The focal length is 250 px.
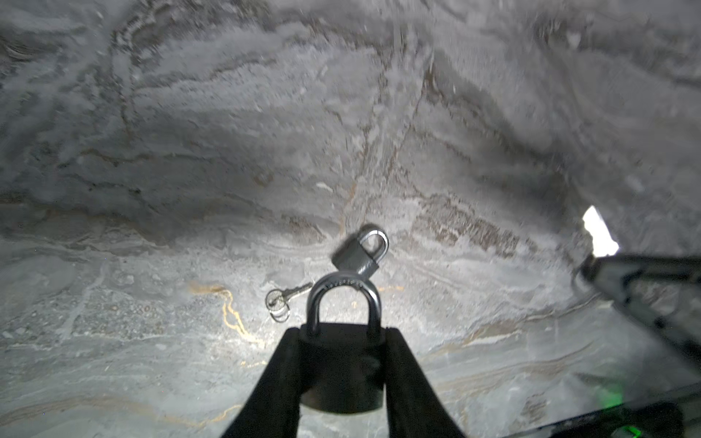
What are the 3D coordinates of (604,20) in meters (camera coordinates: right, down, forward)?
(0.312, -0.206, 0.293)

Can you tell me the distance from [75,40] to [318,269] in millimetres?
238

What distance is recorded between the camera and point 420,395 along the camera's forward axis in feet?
0.20

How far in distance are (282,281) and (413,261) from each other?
12.1 centimetres

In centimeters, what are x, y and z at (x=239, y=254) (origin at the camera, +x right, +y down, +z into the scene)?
(-8.5, 3.7, 19.7)

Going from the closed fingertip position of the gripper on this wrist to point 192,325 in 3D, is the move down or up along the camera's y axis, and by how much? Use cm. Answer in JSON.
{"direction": "down", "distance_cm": 3.5}

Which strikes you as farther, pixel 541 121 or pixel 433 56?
pixel 541 121

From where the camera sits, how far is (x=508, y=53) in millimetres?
260

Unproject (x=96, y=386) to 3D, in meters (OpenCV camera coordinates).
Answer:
(-0.176, 0.121, 0.174)

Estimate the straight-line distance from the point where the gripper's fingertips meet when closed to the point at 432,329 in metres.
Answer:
0.17

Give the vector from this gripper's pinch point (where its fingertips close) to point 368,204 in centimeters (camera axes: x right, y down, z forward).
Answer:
(2.3, -5.1, 12.8)

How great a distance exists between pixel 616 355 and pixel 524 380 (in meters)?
0.13

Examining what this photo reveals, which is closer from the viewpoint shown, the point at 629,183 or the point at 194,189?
the point at 194,189

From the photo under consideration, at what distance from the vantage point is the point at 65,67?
0.17 metres

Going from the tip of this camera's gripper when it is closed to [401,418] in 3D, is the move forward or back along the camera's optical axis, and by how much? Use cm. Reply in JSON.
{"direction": "back", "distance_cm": 2.9}

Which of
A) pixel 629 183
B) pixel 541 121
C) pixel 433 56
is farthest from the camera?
pixel 629 183

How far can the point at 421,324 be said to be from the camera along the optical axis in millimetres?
231

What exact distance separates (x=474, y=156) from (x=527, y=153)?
0.220ft

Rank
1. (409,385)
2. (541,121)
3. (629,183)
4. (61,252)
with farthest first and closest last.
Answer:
(629,183) → (541,121) → (61,252) → (409,385)

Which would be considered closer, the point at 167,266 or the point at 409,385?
the point at 409,385

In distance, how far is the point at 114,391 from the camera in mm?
177

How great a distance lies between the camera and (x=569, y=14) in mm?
281

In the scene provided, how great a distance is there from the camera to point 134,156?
182mm

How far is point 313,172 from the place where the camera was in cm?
21.2

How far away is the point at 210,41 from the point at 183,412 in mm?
269

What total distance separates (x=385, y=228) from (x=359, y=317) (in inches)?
3.07

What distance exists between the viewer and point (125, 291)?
0.18m
